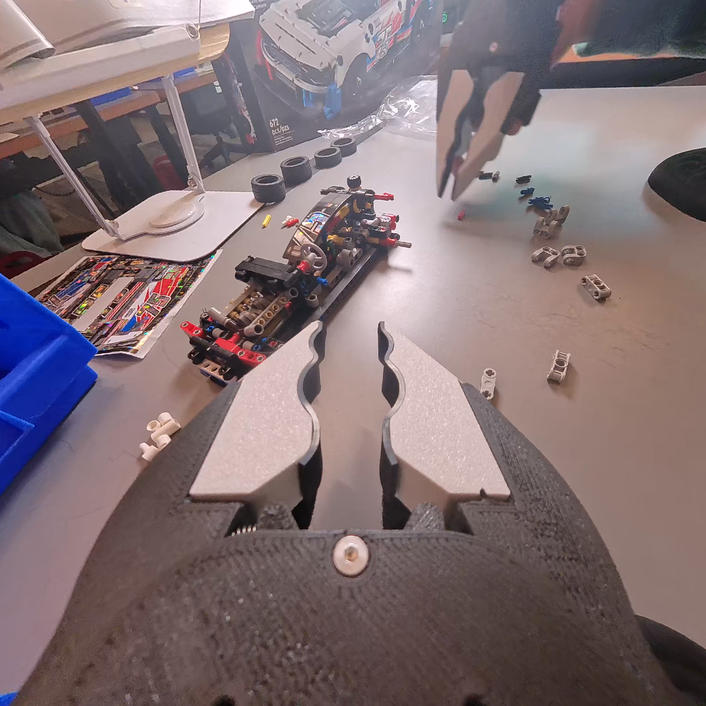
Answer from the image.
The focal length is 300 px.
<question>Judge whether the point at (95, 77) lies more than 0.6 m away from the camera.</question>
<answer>no</answer>
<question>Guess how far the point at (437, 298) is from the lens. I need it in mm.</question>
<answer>247 mm</answer>
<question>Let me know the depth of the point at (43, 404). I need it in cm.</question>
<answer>19.3 cm</answer>
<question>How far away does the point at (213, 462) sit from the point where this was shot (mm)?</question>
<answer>69 mm</answer>
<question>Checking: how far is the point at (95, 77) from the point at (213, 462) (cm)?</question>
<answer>38.5 cm</answer>
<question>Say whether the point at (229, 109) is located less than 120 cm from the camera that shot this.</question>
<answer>yes</answer>
